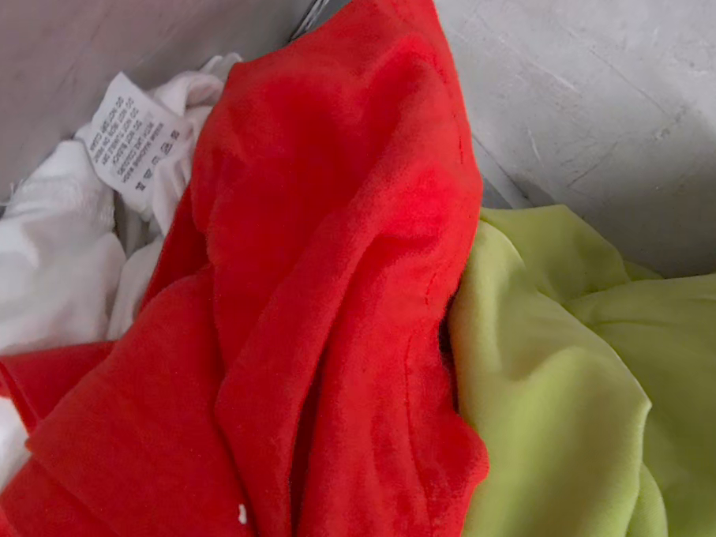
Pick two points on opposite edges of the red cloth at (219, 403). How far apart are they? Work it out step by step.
Real size ~ 11.4 cm
Opposite edges: (21, 357), (486, 467)
Apparent size = sqrt((486 - 21)**2 + (467 - 357)**2) = 478 px
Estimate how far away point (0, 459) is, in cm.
14.2
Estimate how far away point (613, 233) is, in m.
0.340
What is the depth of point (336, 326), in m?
0.110
